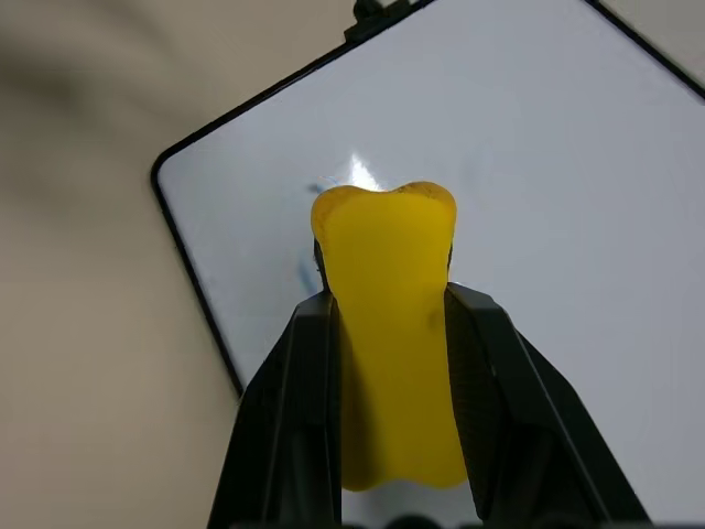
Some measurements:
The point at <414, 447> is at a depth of 9.3 centimeters.
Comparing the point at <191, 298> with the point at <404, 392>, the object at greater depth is the point at <191, 298>.
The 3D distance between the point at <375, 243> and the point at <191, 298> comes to 10.6 centimeters.
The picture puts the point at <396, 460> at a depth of 9.2 centimeters.
